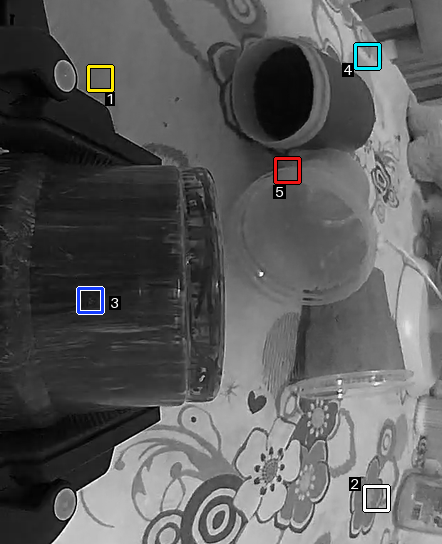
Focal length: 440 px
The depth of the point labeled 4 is 444 millimeters.
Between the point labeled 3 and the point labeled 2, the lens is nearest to the point labeled 3.
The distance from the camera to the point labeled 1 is 178 millimeters.
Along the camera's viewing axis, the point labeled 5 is 208 millimeters out.
